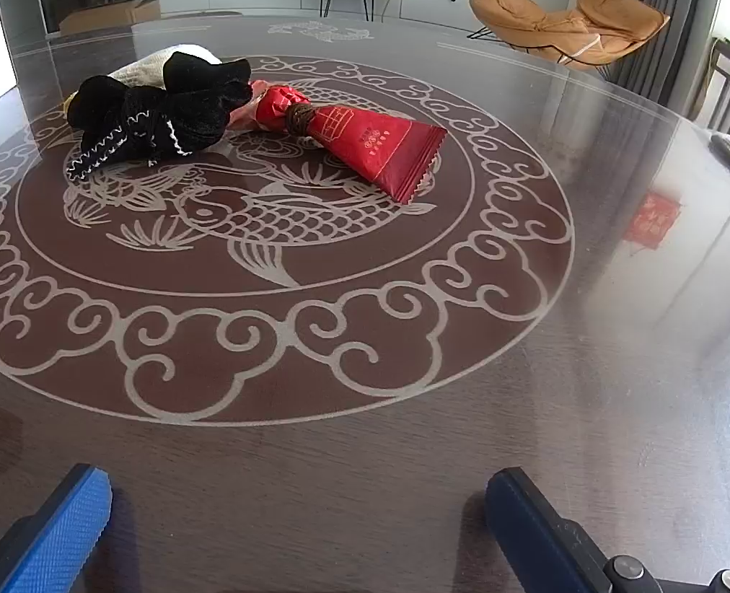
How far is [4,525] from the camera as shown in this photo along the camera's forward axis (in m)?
0.08

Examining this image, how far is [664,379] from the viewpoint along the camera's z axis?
15.4 centimetres

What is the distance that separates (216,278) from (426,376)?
82mm

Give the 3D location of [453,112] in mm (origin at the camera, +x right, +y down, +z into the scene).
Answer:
(65, -128, 288)

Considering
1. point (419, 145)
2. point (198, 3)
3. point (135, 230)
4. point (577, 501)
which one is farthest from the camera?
point (198, 3)

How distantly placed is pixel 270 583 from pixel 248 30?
484 mm

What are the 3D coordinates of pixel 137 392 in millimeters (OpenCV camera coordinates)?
(-69, 29, 120)

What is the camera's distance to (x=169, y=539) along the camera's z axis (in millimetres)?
93

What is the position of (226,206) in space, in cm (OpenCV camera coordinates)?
(-5.9, -4.0, 18.4)

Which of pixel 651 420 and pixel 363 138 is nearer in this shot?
pixel 651 420

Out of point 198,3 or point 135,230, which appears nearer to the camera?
point 135,230

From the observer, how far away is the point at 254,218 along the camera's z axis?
0.594 feet

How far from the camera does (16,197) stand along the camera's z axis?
7.11 inches

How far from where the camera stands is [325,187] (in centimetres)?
20.2

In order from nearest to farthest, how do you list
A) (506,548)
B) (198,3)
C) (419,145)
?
(506,548) < (419,145) < (198,3)

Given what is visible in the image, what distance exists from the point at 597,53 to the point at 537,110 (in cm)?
166.1

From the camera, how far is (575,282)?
184 millimetres

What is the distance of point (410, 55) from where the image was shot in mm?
374

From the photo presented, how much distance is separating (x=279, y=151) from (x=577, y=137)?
235 millimetres

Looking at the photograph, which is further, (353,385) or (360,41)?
(360,41)

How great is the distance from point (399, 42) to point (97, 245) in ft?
1.23

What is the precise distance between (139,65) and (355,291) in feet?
0.59

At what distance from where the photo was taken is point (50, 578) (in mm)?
58
